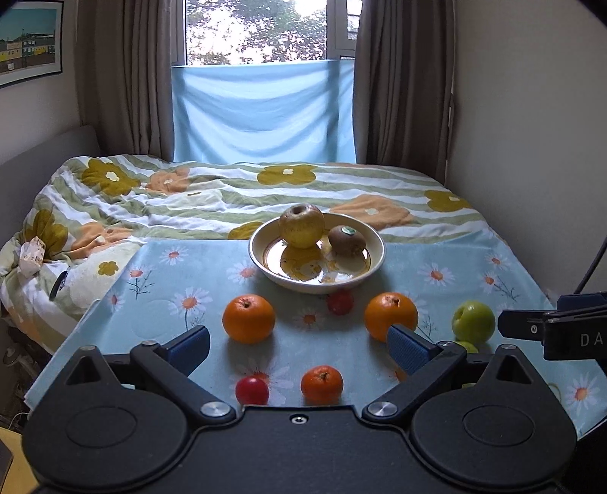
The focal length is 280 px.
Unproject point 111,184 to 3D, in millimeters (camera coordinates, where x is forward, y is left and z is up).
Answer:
(1061, 865, 363)

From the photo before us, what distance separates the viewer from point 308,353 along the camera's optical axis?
298 millimetres

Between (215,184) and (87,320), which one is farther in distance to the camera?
(215,184)

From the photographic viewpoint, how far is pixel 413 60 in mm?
1136

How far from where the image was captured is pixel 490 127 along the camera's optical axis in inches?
37.55

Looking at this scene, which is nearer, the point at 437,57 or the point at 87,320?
the point at 87,320

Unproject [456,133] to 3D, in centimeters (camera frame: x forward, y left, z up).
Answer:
(125.4, -86.3, 70.8)

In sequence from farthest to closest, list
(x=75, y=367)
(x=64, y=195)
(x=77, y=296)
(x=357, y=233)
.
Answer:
(x=64, y=195) → (x=77, y=296) → (x=357, y=233) → (x=75, y=367)

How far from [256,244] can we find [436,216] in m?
0.795

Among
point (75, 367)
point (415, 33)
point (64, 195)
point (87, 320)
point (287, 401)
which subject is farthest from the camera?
point (415, 33)

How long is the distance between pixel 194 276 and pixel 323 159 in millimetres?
1467

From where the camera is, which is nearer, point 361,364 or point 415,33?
point 361,364

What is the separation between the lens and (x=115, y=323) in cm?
32.2

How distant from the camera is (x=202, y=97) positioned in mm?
1439

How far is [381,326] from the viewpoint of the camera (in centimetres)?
28.8

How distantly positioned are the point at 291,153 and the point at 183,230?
997 millimetres

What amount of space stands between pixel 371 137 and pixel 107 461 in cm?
171.8

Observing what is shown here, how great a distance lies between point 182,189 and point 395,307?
116.2 centimetres

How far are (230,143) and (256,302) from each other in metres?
1.571

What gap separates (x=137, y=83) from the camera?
118.0 cm

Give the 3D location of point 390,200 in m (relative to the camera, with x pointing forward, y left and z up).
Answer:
(1.047, -0.359, 0.247)

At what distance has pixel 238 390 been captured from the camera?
0.777 ft

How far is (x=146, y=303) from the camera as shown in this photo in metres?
0.356
